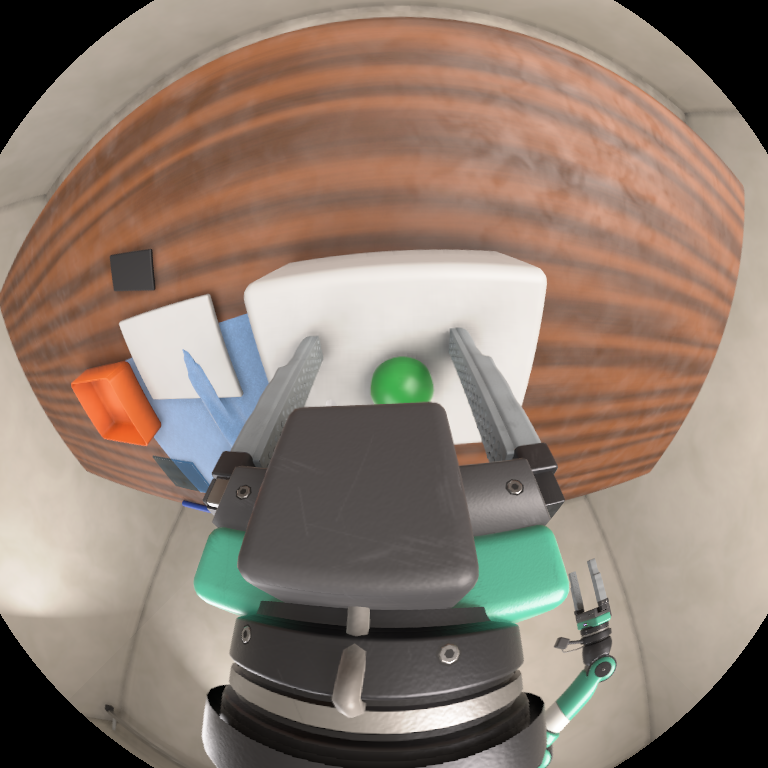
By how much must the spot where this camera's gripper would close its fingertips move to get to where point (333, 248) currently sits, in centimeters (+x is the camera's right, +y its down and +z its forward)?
(-4.5, -9.3, 4.6)

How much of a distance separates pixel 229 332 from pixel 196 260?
0.088 m

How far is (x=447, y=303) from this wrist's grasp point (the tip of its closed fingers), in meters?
0.046

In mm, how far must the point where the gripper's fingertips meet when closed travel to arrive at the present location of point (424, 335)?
25

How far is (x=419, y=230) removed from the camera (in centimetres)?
20.3

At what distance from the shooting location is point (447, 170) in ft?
0.562

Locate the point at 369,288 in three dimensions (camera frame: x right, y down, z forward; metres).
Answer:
(-0.008, -0.054, 0.147)

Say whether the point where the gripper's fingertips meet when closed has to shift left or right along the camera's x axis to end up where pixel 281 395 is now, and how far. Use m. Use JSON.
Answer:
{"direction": "left", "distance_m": 0.045}

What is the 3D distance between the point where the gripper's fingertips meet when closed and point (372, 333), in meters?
0.010

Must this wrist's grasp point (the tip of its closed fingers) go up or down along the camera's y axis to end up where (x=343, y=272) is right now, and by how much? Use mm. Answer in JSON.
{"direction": "up", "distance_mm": 39}

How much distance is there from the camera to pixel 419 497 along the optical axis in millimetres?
34

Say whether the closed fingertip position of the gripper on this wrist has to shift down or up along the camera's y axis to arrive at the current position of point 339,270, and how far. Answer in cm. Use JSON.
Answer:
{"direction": "up", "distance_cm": 4.1}

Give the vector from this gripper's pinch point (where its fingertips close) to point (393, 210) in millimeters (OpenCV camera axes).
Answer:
(8, -120, 27)

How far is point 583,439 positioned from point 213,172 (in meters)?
0.595

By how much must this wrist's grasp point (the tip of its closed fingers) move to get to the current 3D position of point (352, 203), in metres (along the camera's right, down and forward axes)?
(-0.027, -0.126, 0.024)

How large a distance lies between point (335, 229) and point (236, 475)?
0.692 feet

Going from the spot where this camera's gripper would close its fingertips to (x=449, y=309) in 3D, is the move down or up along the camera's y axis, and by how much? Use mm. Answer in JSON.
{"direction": "up", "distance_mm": 19}

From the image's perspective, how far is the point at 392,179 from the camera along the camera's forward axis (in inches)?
7.01

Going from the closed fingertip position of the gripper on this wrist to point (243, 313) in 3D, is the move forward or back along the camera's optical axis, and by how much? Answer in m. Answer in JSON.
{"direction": "forward", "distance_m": 0.079}

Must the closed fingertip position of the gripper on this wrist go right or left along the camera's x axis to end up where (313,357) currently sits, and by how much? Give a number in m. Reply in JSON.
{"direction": "left", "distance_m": 0.041}
